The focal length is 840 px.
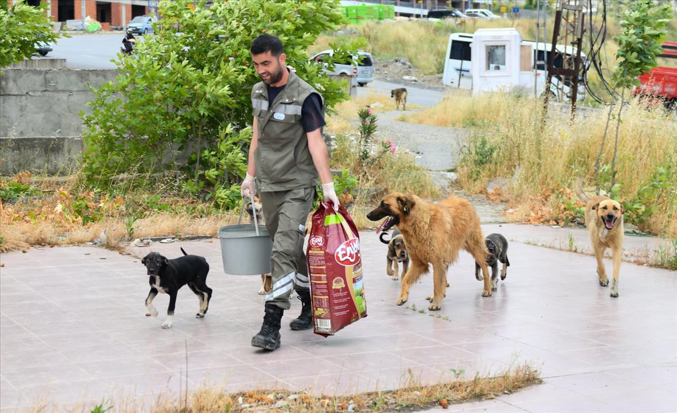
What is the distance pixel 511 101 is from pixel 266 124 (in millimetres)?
11441

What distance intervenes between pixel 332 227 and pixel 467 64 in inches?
1247

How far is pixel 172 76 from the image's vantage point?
37.8 feet

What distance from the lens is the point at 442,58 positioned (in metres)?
52.9

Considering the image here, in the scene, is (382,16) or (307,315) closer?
(307,315)

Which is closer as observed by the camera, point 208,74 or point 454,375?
point 454,375

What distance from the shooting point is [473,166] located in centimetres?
1555

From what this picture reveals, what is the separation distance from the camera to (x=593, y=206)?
345 inches

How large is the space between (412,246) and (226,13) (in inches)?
231

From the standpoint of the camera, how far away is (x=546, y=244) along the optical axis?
35.3 ft

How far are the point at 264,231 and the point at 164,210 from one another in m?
4.87

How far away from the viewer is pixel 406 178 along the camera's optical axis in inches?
560

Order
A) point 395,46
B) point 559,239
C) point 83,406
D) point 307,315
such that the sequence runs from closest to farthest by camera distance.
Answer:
point 83,406 → point 307,315 → point 559,239 → point 395,46

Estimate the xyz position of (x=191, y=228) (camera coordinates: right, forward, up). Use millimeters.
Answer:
(-1903, 10883, -290)

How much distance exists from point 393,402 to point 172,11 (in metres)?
8.35

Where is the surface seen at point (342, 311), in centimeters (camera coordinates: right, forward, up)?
(3, 621, -78)

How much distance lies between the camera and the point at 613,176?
1164 cm

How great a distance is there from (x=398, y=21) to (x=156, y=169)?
60091 millimetres

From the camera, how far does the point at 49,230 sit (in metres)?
10.3

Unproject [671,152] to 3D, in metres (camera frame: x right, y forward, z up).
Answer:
(5.04, 12.76, 0.82)

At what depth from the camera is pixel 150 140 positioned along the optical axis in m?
11.9

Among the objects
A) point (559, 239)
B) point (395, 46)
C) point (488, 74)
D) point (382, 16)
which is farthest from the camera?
point (382, 16)

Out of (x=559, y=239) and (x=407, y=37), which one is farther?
(x=407, y=37)
